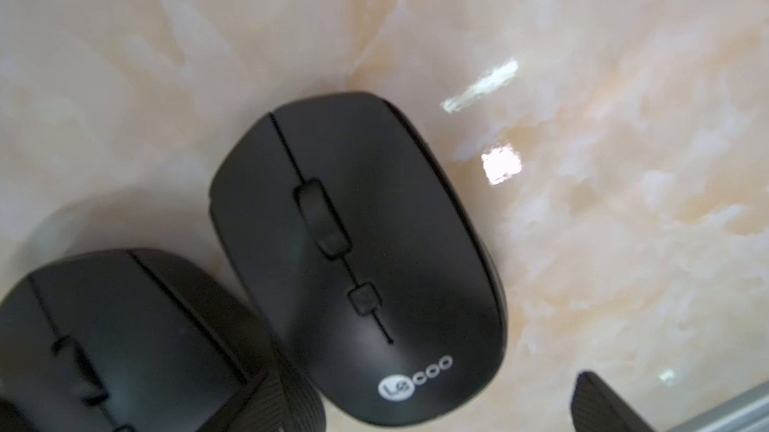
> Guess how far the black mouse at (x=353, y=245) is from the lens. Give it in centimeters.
about 8.2 centimeters
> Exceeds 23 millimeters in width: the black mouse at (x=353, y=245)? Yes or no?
yes
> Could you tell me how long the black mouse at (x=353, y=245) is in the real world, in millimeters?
about 83 millimeters
